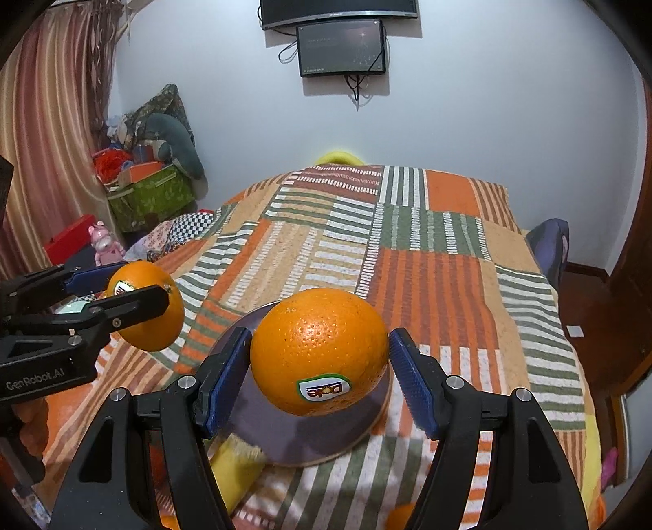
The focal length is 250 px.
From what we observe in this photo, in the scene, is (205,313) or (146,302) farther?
(205,313)

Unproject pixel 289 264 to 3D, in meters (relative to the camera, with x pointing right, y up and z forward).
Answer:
(-0.043, 0.009, 0.380)

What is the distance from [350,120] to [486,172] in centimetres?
73.0

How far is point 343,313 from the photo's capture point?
97mm

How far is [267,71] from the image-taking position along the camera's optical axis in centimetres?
96.1

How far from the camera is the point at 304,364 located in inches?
3.49

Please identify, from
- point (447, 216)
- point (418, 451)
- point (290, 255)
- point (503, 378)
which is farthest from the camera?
point (447, 216)

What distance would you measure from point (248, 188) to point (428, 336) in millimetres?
510

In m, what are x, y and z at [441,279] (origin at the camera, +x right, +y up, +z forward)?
(0.178, -0.012, 0.336)

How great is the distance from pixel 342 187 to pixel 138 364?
0.48 m

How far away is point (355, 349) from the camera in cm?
9.1

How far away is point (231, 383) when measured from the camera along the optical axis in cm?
8.1

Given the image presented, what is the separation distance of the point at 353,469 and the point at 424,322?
18.5 cm

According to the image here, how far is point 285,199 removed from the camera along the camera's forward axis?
1.555 ft

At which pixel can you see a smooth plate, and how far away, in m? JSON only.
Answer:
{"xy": [281, 432], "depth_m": 0.192}

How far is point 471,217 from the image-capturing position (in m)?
0.42

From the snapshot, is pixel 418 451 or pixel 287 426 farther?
pixel 287 426

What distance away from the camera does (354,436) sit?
0.572 ft
